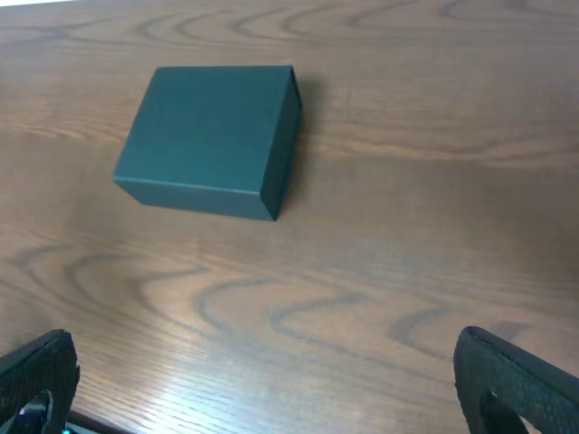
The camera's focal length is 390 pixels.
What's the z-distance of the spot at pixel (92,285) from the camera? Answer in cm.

51.6 centimeters

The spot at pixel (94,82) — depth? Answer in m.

0.686 meters

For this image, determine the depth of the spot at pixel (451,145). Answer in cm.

50.1 centimeters

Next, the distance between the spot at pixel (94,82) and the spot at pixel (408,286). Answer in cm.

63.3 centimeters

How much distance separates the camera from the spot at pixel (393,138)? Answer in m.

0.522 meters

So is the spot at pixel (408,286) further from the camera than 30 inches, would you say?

no

